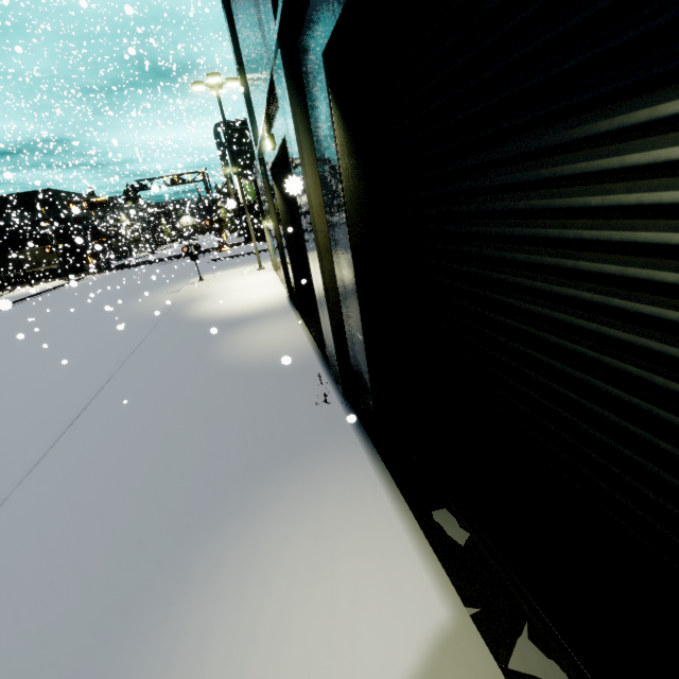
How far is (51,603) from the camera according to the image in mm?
3195

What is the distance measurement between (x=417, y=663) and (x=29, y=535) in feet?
14.9

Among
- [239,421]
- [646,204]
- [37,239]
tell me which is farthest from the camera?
[37,239]

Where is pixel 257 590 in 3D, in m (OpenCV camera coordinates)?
(-0.73, 2.22, 3.01)

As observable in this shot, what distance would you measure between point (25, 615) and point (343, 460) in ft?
10.9

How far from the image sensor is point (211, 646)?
266 cm

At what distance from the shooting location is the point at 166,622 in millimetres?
2885

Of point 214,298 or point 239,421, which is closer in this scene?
point 239,421

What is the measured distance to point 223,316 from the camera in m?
12.1

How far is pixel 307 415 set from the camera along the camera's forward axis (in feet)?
17.8

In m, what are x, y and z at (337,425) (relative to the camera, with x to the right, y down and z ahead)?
(-0.02, 1.28, 5.04)

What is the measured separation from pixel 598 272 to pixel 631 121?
559mm

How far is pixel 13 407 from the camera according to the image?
833 centimetres

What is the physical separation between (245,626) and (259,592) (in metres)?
0.26

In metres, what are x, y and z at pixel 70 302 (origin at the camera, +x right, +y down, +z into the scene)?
(-18.63, -2.54, 23.52)

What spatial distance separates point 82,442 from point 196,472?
108 inches

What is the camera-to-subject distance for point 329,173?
4.02 metres

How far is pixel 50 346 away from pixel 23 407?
6454 millimetres

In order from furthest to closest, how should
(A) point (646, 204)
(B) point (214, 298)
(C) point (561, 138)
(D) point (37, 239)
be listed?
(D) point (37, 239) > (B) point (214, 298) > (C) point (561, 138) > (A) point (646, 204)

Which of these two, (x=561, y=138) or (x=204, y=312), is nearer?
(x=561, y=138)

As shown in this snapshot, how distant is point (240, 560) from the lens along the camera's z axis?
329 centimetres

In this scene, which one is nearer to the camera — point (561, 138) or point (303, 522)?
point (561, 138)

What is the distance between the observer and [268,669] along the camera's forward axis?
2.47 m
